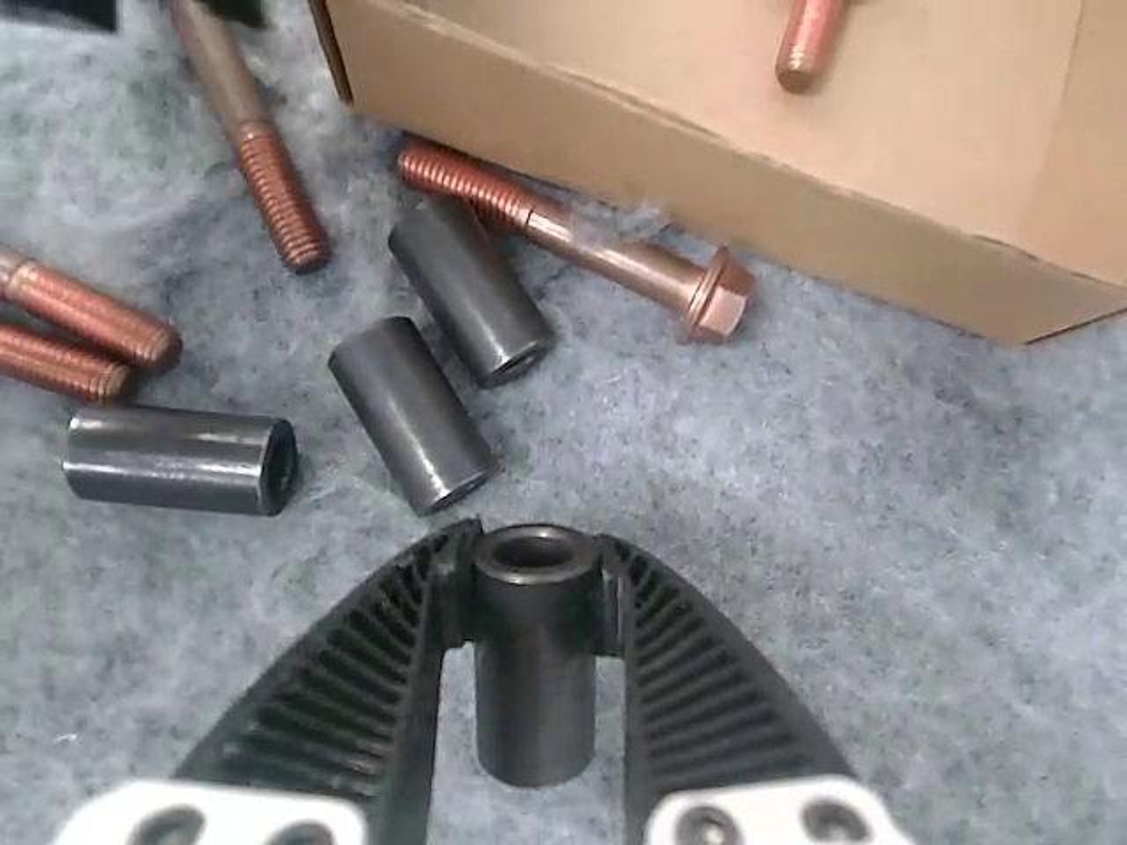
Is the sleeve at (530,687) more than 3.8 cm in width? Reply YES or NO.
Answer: NO.
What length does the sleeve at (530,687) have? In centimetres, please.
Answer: Around 3.9 cm.
